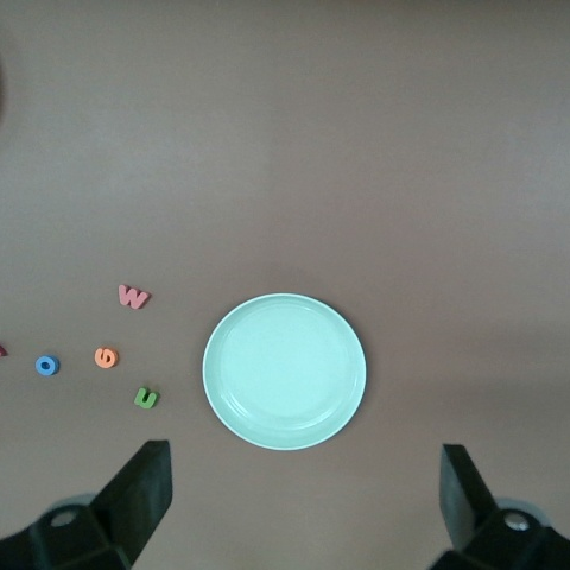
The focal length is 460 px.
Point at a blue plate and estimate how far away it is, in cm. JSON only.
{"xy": [283, 362], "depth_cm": 57.7}
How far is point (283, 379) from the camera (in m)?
0.580
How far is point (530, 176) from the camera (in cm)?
55.0
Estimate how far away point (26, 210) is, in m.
0.561
